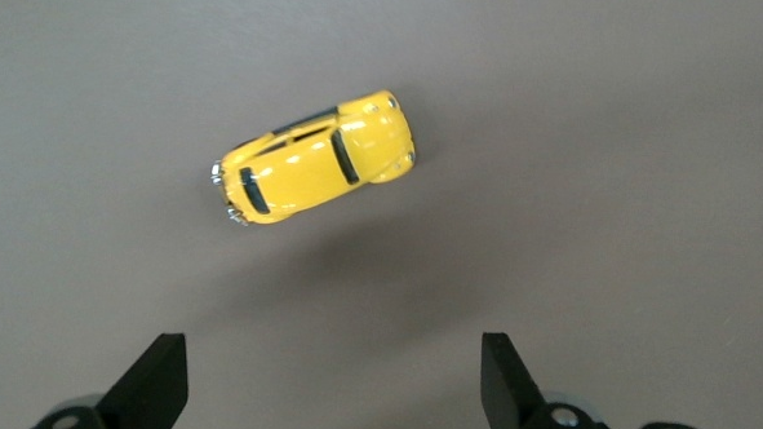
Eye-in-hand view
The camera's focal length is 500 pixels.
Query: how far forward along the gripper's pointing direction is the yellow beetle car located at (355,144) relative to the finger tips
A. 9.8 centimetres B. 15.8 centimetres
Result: A
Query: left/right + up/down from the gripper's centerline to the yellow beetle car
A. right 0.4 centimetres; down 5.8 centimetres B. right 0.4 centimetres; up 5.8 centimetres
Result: B
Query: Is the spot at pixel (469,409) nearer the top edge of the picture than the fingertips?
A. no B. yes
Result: A
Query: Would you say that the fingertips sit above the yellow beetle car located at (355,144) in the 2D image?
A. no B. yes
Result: A
